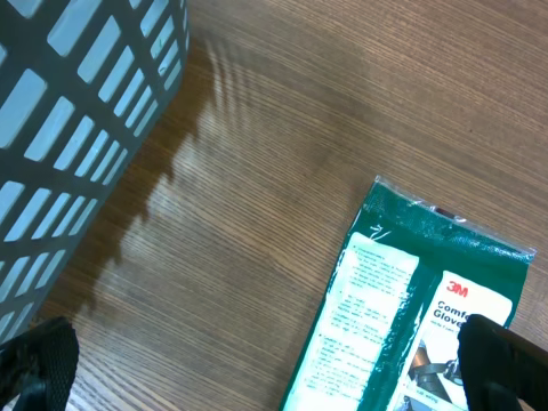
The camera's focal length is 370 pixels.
From the camera's view, which way, right or left, would the packet at (427, 272) need to slide to meet the gripper?
1. right 2. left

2. left

Which direction in the camera image, left or right, would you advise sending the gripper so it ends up farther from the packet at (427, 272)?
1. right 2. left

2. left

To tow the grey lattice basket at (42, 78) further from the centre of the photo, which side of it should the rope be tied to, left or right?
1. left 2. right

1. left

